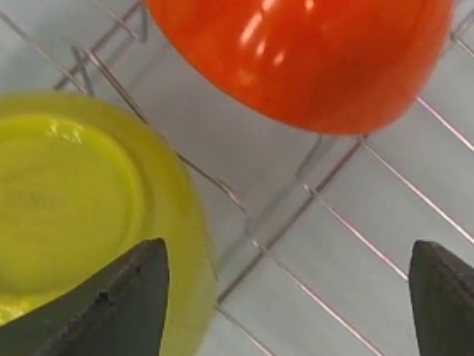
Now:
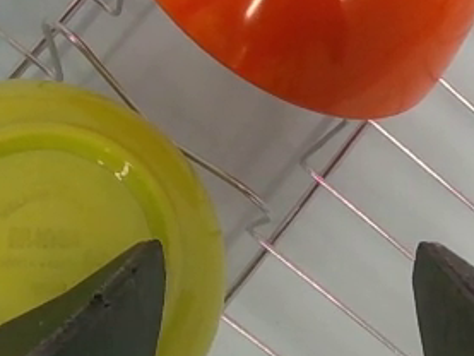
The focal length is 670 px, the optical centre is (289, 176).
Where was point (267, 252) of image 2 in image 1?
[263, 255]
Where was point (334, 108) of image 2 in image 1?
[314, 125]
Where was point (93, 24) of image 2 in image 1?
[126, 51]
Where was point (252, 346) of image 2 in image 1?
[251, 344]
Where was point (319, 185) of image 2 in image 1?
[313, 198]
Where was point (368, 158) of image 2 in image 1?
[360, 176]
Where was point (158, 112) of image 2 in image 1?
[179, 129]
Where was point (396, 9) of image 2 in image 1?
[363, 41]
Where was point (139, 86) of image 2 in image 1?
[164, 106]
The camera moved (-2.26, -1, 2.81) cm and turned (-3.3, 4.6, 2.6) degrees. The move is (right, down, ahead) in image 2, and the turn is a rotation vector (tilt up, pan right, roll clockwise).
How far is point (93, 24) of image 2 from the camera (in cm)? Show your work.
Same point in image 1: (126, 51)
Lens distortion: small
Corrected for the turn = (126, 51) rotated by (3.3, -4.6, -2.6) degrees = (59, 16)
Parallax in x = 59 - 93 = -34 px
Pixels from centre = 59 - 289 = -230 px
Depth = (focal length * move right - pixels from centre * move ahead) / parallax = (670 * (-2.26) - (-230) * 2.81) / (-34) = (-1514.2 - (-646.3)) / (-34) = -867.9 / (-34) = 25.5 cm
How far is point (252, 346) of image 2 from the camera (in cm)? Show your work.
Same point in image 1: (251, 344)
Lens distortion: small
Corrected for the turn = (251, 344) rotated by (3.3, -4.6, -2.6) degrees = (204, 307)
Parallax in x = 204 - 252 = -48 px
Pixels from centre = 204 - 289 = -85 px
Depth = (focal length * move right - pixels from centre * move ahead) / parallax = (670 * (-2.26) - (-85) * 2.81) / (-48) = (-1514.2 - (-238.85)) / (-48) = -1275.35 / (-48) = 26.6 cm
